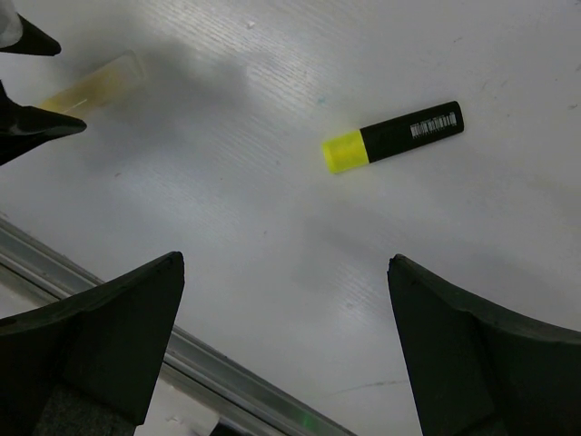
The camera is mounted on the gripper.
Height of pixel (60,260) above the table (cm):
0
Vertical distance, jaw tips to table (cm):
16
